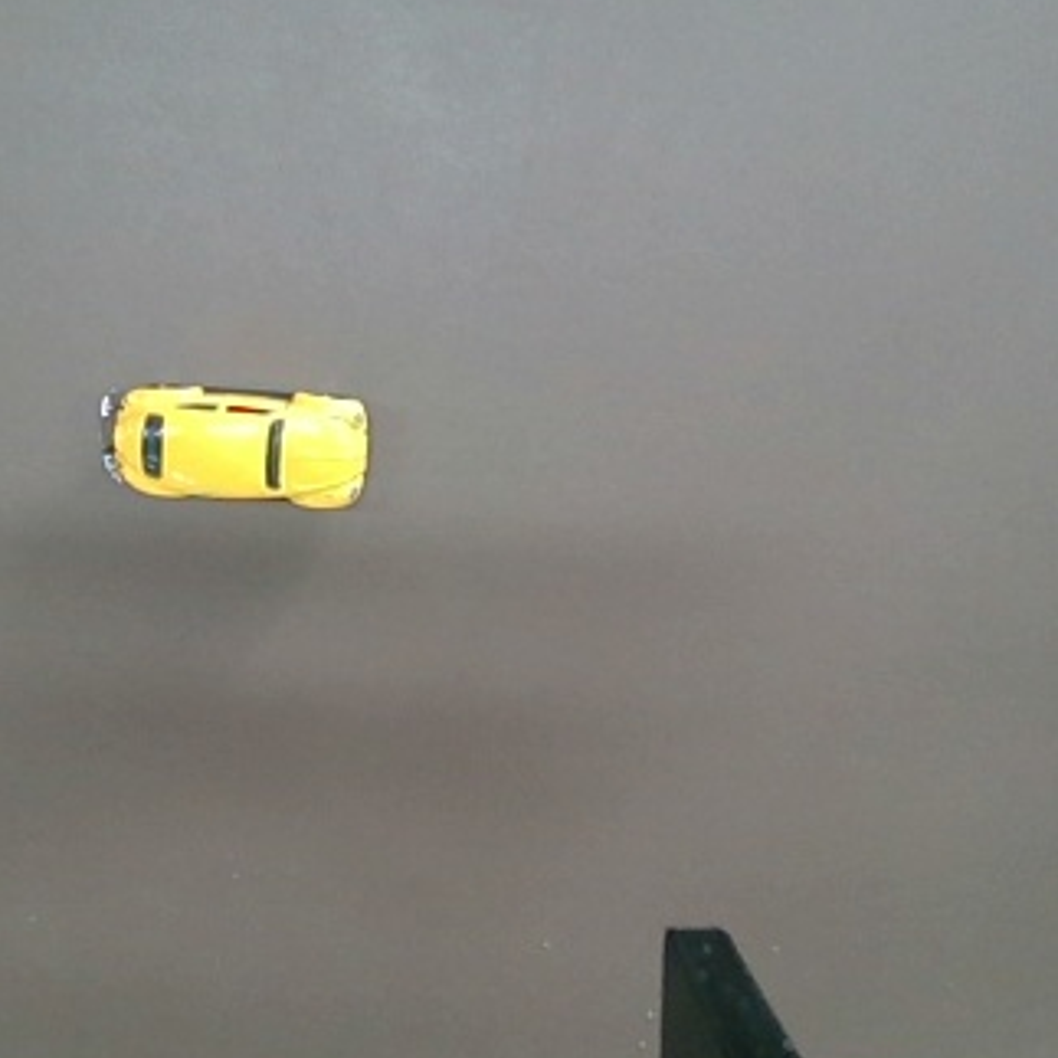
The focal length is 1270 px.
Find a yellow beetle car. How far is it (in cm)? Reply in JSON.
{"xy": [237, 443], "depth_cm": 51.8}
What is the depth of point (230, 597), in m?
0.565
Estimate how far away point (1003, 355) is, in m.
0.550
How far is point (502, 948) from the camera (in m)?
0.591
